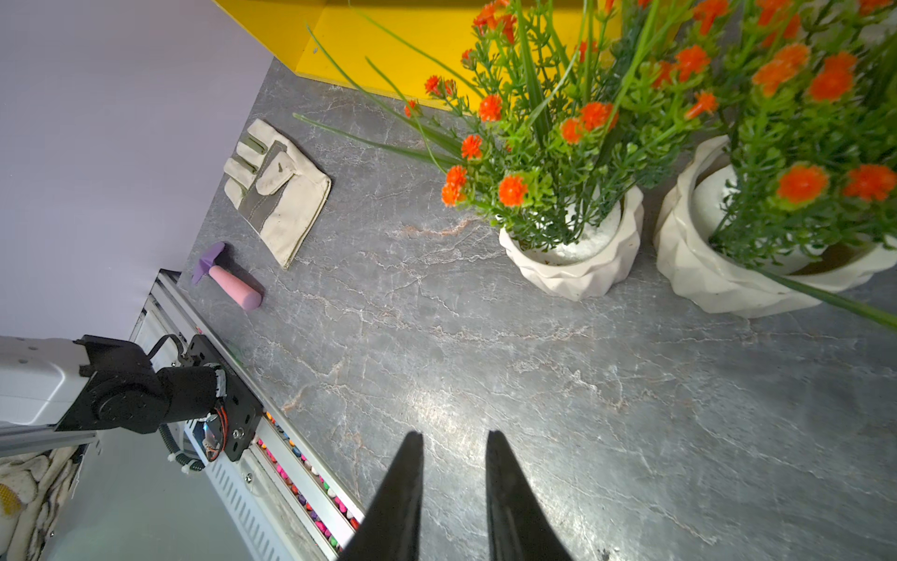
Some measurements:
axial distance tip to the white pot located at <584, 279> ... 11 centimetres.
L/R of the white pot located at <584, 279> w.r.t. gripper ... Right.
